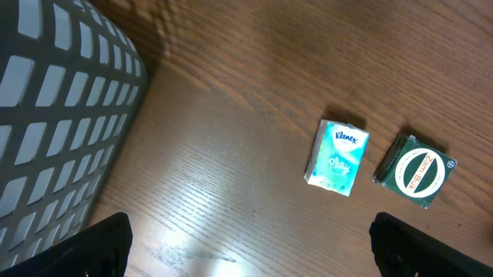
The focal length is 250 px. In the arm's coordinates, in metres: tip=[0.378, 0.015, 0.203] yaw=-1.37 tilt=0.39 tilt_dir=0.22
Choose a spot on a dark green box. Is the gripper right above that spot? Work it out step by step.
Dark green box: at (414, 169)
Spot straight below the gripper: (249, 154)
Gap right in the picture ≈ 0.184 m
Gap up in the picture ≈ -0.012 m
Picture right, in the arm's axes = (cos(yaw), sin(yaw)) = (cos(-1.37), sin(-1.37)) = (0.199, -0.980)
Picture up, in the arm's axes = (-sin(yaw), cos(yaw)) = (0.980, 0.199)
Move = gap right × picture right + gap up × picture up = 0.184 × (0.199, -0.980) + (-0.012) × (0.980, 0.199) = (0.025, -0.183) m
Goal = tip + move = (0.378, 0.015) + (0.025, -0.183) = (0.403, -0.168) m
Length of the move = √(0.025² + (-0.183)²) = 0.185 m
Lined up (within 0.02 m)? 0.185 ≥ 0.02, so no
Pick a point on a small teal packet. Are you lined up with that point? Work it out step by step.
Small teal packet: at (341, 141)
Spot straight below the gripper: (249, 154)
Gap right in the picture ≈ 0.101 m
Gap up in the picture ≈ 0.020 m
Picture right, in the arm's axes = (cos(yaw), sin(yaw)) = (cos(-1.37), sin(-1.37)) = (0.199, -0.980)
Picture up, in the arm's axes = (-sin(yaw), cos(yaw)) = (0.980, 0.199)
Move = gap right × picture right + gap up × picture up = 0.101 × (0.199, -0.980) + 0.020 × (0.980, 0.199) = (0.040, -0.095) m
Goal = tip + move = (0.378, 0.015) + (0.040, -0.095) = (0.418, -0.080) m
Length of the move = √(0.040² + (-0.095)²) = 0.103 m
Lined up (within 0.02 m)? 0.103 ≥ 0.02, so no
